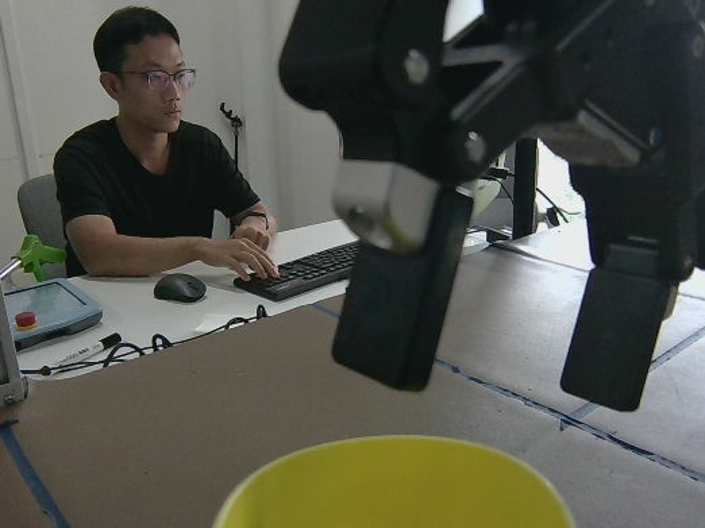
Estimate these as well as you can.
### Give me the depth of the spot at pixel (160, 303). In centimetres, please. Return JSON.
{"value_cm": 118.0}

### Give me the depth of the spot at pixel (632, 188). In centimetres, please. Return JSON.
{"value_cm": 19.5}

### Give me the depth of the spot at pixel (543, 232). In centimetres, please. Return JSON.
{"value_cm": 121.1}

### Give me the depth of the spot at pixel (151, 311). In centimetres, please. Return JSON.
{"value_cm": 114.3}

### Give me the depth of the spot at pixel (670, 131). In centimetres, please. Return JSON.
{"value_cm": 17.9}

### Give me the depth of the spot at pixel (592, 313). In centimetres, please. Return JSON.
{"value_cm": 22.1}

